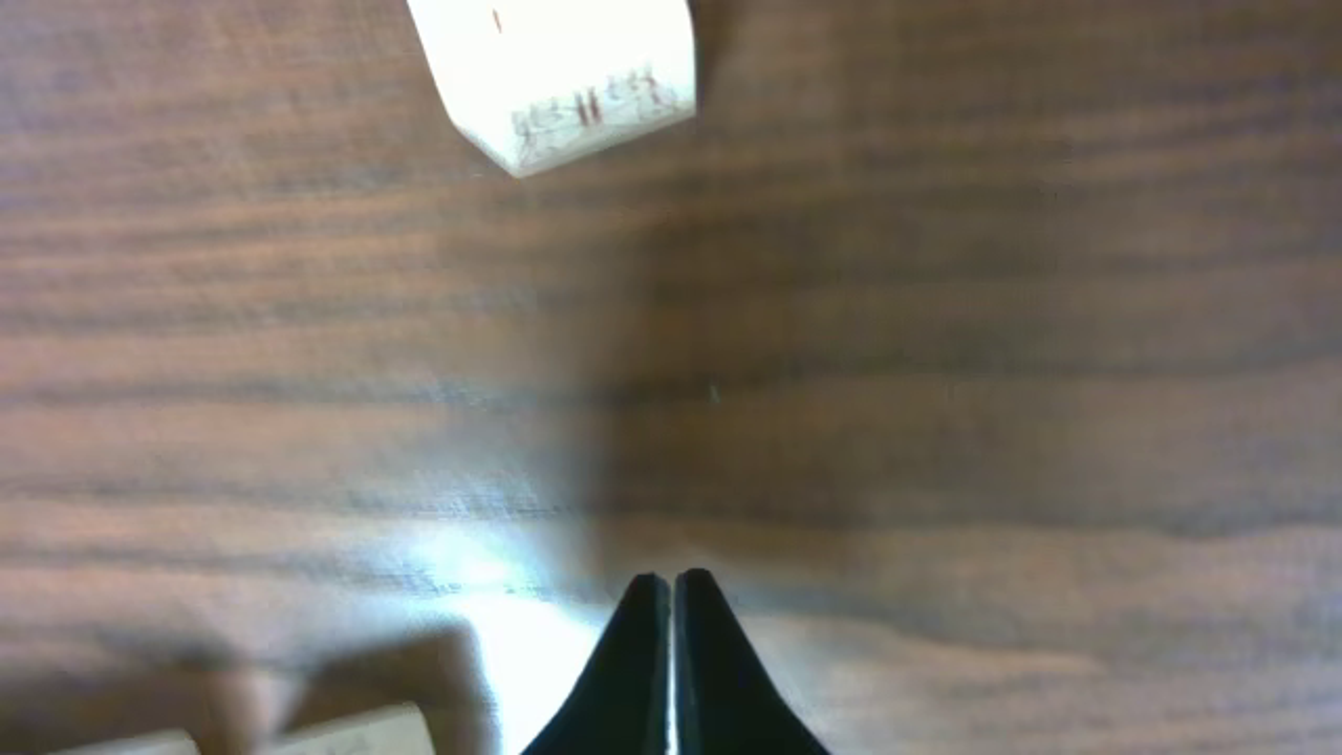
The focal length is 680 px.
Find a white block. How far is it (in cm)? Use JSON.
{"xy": [560, 72], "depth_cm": 7.9}
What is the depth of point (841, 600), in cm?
11.1
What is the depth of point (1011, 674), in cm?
11.0
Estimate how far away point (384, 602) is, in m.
0.114
